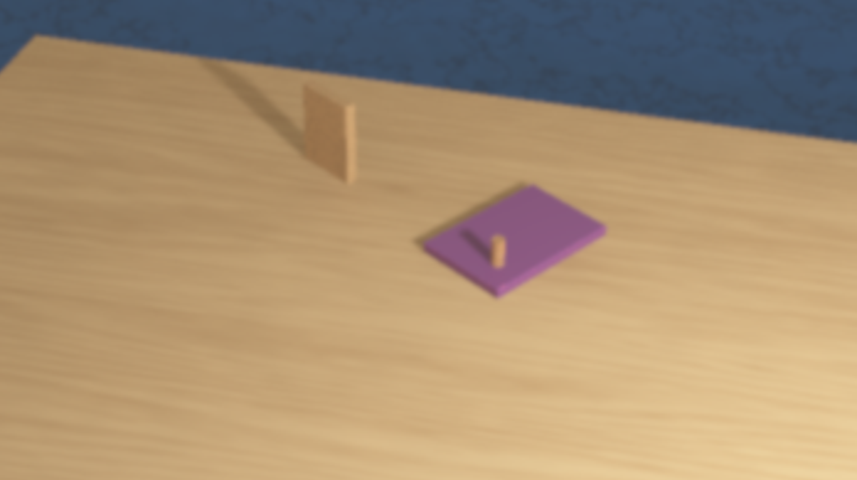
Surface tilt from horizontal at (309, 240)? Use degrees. 0
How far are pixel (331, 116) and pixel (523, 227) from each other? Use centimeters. 18.4
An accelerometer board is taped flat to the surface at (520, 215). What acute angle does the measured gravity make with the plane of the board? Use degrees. 90
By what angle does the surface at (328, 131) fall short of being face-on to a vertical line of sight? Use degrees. 90
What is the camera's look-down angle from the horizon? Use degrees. 36
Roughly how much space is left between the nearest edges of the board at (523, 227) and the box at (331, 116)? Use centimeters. 11.1
